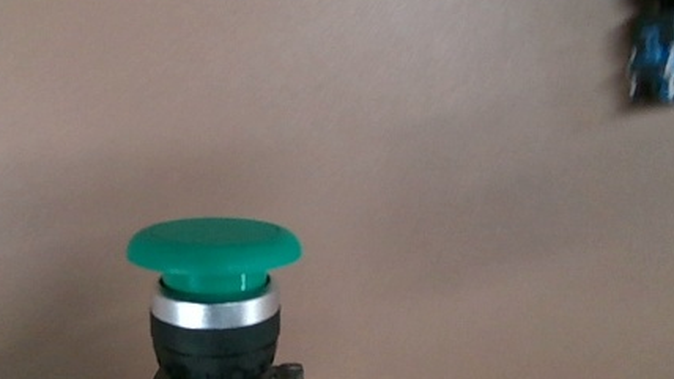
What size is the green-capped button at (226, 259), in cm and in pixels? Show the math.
Real size ≈ 3.6 cm
Edges: (129, 259), (295, 259)
Apparent size = 295 − 129 = 166 px
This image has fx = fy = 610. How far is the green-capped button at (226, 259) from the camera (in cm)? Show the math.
Distance = focal length × real size ÷ apparent size = 610 × 3.6 ÷ 166 = 13.2 cm
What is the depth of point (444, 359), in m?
0.306
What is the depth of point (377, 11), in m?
0.277
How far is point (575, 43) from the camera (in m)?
0.282
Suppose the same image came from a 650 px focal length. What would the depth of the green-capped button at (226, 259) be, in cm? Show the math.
Distance = focal length × real size ÷ apparent size = 650 × 3.6 ÷ 166 = 14.1 cm
